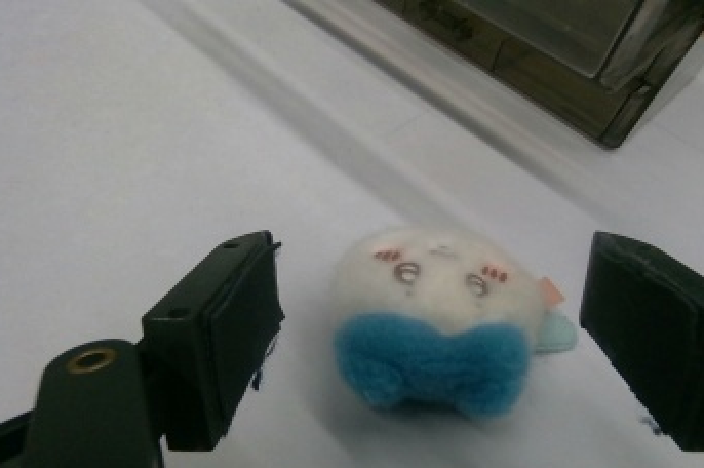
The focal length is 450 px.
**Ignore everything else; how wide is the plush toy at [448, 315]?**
About 5.1 centimetres

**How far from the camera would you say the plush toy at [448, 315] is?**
About 12.0 centimetres

